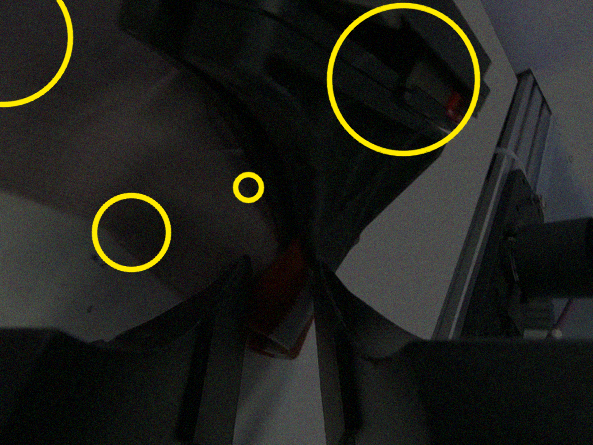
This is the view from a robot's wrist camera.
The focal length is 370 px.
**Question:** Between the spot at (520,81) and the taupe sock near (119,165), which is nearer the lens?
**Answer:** the taupe sock near (119,165)

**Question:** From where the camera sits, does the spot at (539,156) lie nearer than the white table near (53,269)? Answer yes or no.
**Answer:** no

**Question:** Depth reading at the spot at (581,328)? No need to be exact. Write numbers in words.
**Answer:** four hundred thirty-four millimetres

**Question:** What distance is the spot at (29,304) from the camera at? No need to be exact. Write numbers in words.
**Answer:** one hundred thirteen millimetres

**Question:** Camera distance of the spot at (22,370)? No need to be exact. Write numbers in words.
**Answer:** thirty-two millimetres

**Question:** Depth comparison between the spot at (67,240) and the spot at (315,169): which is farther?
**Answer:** the spot at (67,240)

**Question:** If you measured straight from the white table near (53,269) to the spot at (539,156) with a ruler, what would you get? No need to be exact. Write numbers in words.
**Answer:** four hundred ninety-four millimetres

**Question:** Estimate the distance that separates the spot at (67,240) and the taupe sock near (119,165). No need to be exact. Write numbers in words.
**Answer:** thirty-two millimetres

